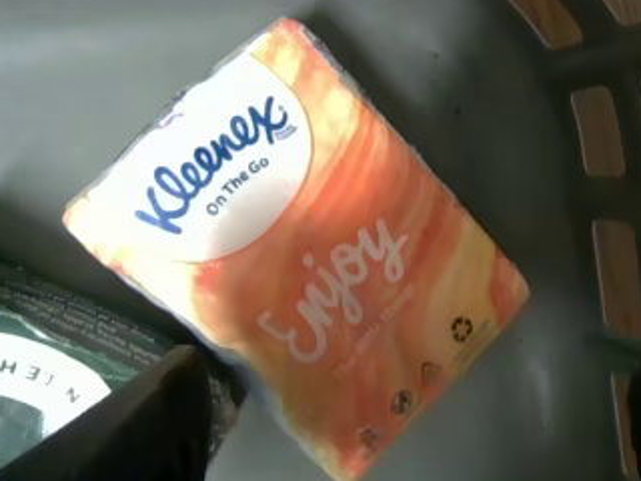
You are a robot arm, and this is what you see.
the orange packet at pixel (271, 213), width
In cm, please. 4.9 cm
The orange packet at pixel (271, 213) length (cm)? 7.2 cm
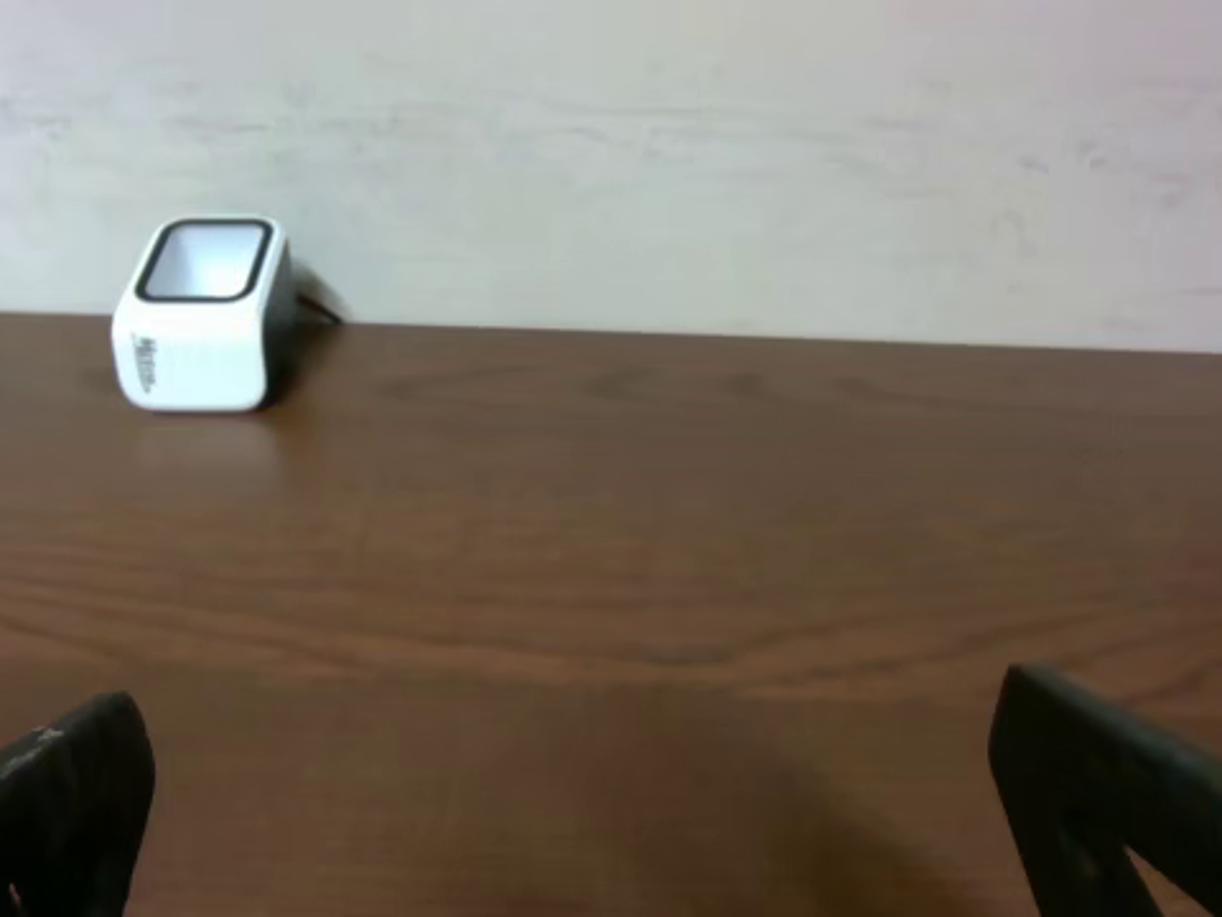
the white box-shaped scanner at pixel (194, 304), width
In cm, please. 8.8 cm
